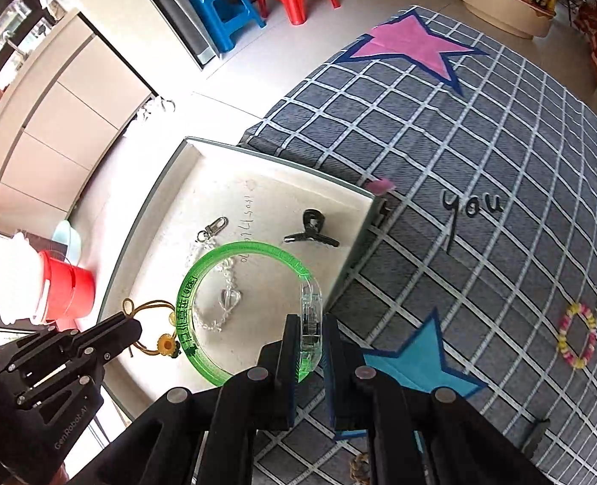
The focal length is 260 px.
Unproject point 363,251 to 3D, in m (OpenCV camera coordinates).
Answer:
(0.052, 0.007, 0.206)

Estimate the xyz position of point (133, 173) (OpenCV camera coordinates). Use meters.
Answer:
(-0.842, -0.360, 1.114)

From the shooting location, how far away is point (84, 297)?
0.920 m

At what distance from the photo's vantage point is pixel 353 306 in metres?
0.198

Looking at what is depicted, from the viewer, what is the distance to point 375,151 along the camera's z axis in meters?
0.228

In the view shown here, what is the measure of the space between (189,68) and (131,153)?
57.8cm

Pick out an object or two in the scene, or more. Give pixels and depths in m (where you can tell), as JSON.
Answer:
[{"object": "cloth", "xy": [486, 136], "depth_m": 0.206}, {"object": "red bucket", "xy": [66, 290]}, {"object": "green bangle", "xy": [230, 249]}, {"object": "pink-and-yellow bead bracelet", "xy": [577, 335]}]

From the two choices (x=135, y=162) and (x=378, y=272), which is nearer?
(x=378, y=272)

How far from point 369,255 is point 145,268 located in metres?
0.230

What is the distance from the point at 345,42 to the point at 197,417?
4.815 ft

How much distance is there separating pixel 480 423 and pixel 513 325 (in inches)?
6.99

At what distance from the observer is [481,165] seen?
7.92 inches

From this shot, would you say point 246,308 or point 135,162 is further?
point 135,162

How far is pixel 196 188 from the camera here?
26.2 cm

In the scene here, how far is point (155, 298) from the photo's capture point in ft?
0.782

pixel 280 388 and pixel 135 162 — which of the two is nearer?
pixel 280 388

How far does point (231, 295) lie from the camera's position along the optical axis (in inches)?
8.67

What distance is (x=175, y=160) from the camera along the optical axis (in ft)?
0.812
